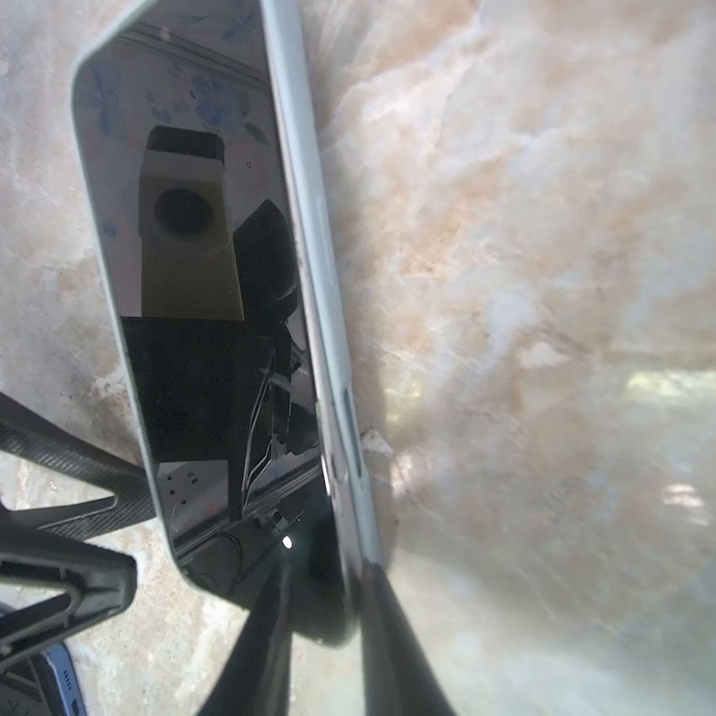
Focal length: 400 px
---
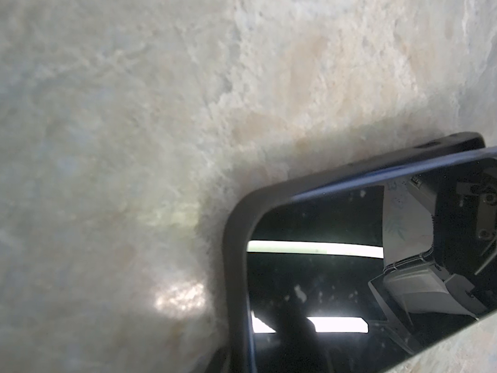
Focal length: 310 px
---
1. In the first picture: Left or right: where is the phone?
left
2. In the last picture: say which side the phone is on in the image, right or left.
right
